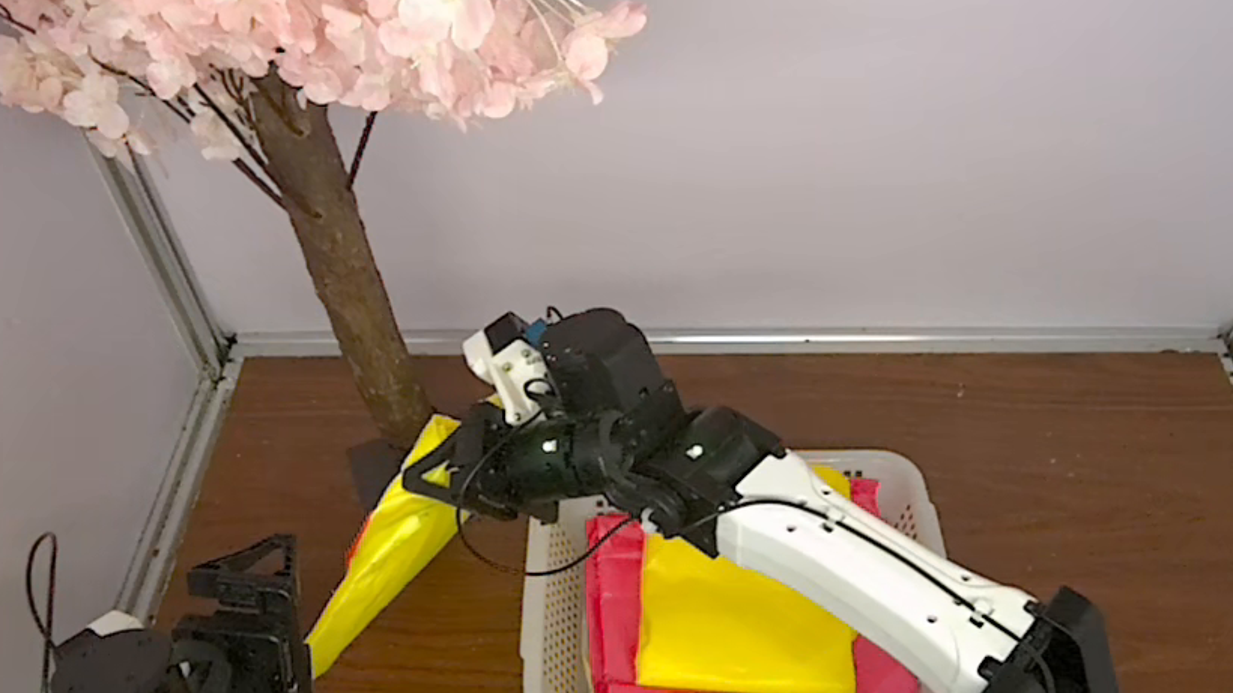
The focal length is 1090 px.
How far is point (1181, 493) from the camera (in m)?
1.105
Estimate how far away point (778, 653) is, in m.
0.858
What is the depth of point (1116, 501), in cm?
110.2
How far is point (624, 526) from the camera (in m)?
0.682
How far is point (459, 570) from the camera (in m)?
1.042
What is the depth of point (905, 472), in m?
0.989
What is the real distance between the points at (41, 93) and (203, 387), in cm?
56.9
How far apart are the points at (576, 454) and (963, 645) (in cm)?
28.5
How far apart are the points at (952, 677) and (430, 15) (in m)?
0.405
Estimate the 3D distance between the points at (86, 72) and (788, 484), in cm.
54.3
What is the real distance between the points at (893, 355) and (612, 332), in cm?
62.0
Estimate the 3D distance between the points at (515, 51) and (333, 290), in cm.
42.8
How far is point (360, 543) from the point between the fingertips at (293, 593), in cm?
6.7
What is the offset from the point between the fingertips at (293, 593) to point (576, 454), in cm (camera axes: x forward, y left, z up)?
-2.1, -19.6, 9.5
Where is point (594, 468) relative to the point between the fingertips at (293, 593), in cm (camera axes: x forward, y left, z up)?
-3.7, -20.9, 8.7
